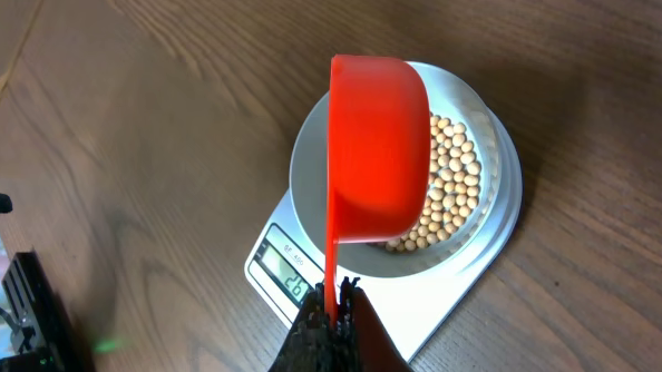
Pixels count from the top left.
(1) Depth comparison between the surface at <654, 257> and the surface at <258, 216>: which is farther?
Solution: The surface at <258, 216>
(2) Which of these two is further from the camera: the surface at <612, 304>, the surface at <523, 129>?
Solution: The surface at <523, 129>
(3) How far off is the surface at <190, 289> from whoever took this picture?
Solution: 14.6 inches
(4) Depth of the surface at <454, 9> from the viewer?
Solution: 10.8 inches
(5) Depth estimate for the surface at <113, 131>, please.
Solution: 19.0 inches
